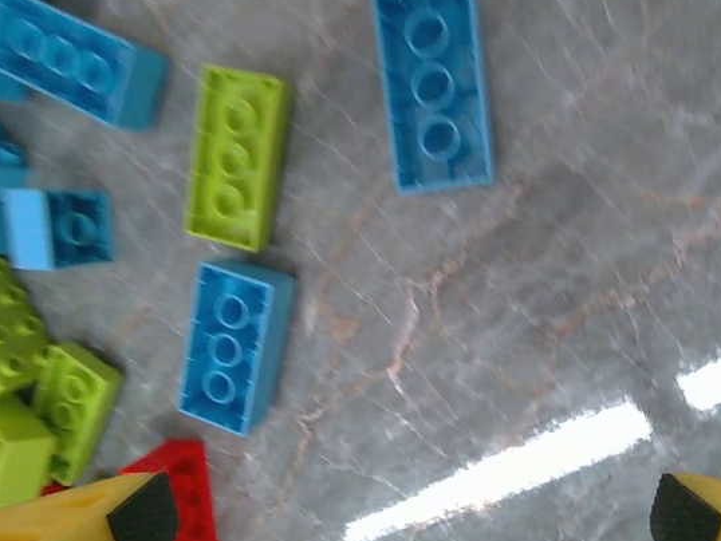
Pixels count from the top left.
**Question:** Would pushing the red brick at (x=193, y=520) away from the long blue brick at (x=70, y=70) send it rightward in this image?
**Answer:** yes

**Question:** Is less or more of the lime brick at (x=237, y=158) found on the photo's left half than on its right half?
**Answer:** more

**Question:** Which way, left or right, should you tell someone standing behind the camera and facing the same way to turn so the long blue brick at (x=70, y=70) is straight ahead?
**Answer:** left

